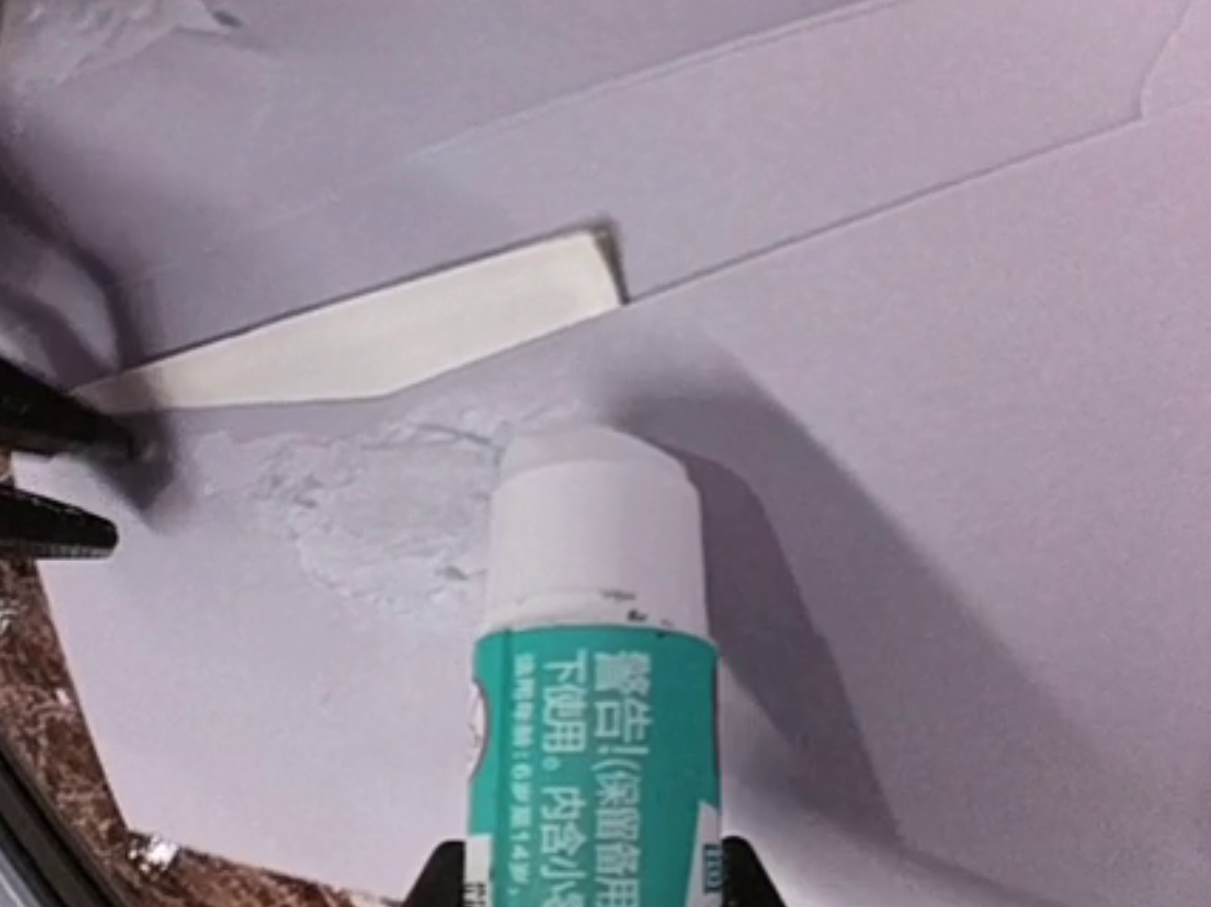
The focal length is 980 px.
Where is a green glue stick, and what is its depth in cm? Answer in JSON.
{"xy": [592, 879], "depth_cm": 6.9}
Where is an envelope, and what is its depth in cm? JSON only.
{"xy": [871, 15], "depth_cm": 9.1}
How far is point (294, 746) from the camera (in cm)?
15.1
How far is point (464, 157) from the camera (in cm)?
11.5
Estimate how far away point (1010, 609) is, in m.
0.094
